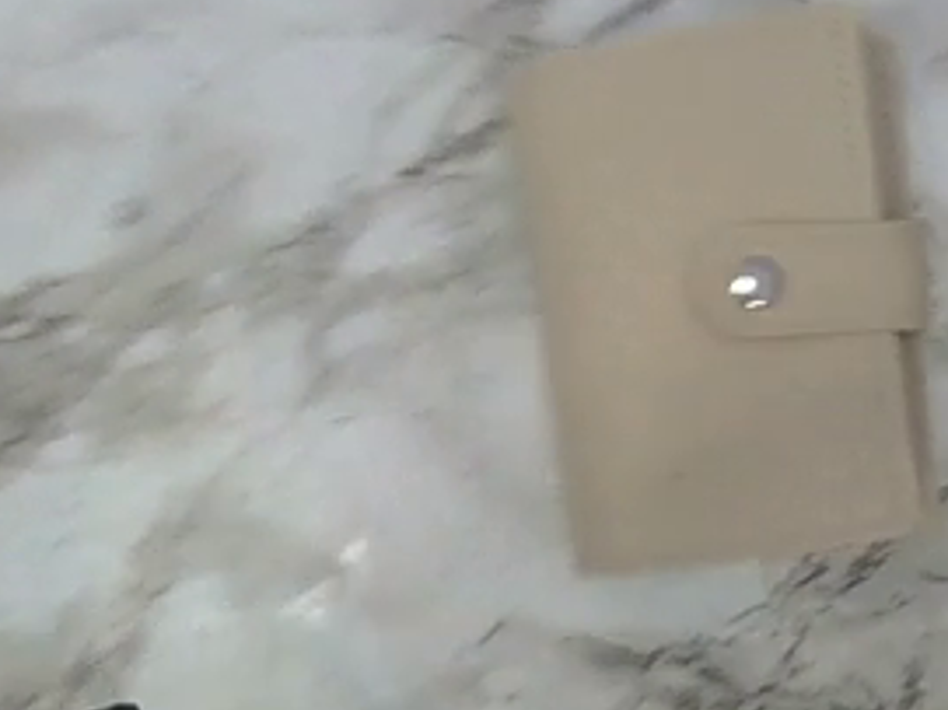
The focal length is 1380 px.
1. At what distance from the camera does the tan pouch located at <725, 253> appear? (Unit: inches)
The depth is 10.4 in.
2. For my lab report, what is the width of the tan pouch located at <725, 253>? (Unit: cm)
The tan pouch located at <725, 253>: about 7.7 cm.
